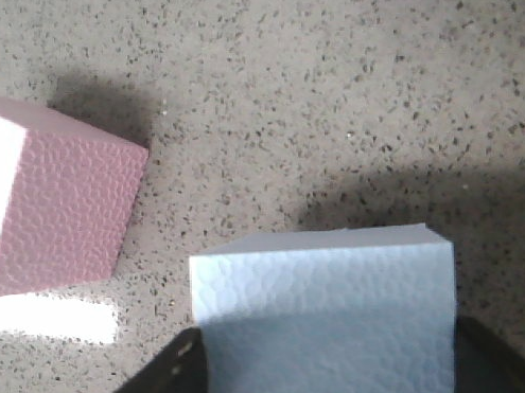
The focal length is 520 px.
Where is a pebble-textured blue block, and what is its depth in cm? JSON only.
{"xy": [329, 325], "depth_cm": 10.6}
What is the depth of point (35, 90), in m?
0.241
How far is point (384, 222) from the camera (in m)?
0.189
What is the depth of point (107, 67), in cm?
22.8
